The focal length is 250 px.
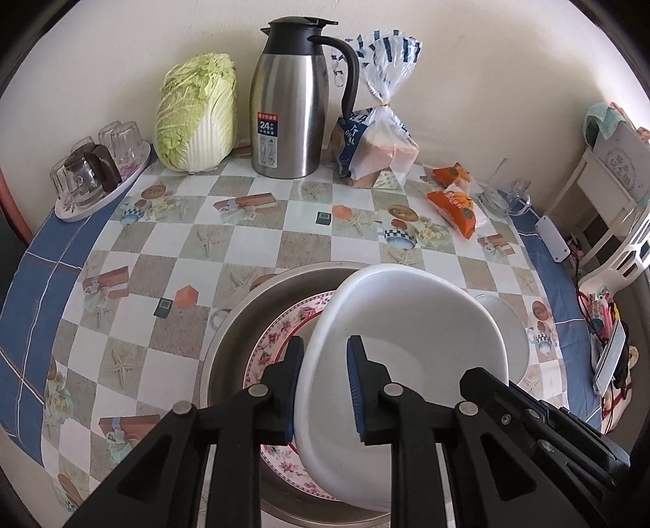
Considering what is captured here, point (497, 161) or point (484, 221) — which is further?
point (497, 161)

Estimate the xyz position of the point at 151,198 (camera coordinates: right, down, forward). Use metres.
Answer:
(-0.297, -0.140, 0.339)

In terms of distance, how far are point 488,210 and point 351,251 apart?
1.203 ft

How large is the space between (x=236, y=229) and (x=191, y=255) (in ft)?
0.233

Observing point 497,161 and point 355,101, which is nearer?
point 355,101

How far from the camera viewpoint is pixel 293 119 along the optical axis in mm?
314

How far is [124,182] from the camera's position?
336 millimetres

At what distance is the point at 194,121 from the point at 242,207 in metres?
0.160

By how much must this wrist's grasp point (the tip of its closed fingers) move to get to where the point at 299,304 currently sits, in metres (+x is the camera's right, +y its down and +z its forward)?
(-0.020, -0.014, 0.074)

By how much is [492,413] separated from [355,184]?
1.250 ft

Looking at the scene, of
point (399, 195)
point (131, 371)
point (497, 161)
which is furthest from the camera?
point (497, 161)

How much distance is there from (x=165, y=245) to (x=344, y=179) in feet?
1.000

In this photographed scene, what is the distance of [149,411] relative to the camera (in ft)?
0.600

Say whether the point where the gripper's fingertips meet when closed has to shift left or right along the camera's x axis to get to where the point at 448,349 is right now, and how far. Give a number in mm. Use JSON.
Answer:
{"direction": "right", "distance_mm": 76}

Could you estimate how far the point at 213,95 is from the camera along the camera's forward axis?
262 millimetres

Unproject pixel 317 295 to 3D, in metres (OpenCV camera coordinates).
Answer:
(-0.006, 0.014, 0.212)

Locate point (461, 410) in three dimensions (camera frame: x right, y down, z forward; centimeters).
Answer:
(4.4, 4.2, 6.3)

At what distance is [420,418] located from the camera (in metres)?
0.062

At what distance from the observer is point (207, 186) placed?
0.366 meters

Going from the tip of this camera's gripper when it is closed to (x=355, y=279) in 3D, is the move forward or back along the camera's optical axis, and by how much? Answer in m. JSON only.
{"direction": "back", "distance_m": 0.021}

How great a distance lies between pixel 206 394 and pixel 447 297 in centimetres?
17.4

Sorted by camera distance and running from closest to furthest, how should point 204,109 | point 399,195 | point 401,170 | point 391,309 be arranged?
1. point 391,309
2. point 204,109
3. point 401,170
4. point 399,195

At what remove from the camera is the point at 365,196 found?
395mm

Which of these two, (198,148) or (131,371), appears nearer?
(131,371)

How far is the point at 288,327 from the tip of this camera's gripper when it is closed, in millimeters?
79

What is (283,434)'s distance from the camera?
2.49 inches

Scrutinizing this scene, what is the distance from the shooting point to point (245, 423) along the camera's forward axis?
62 millimetres
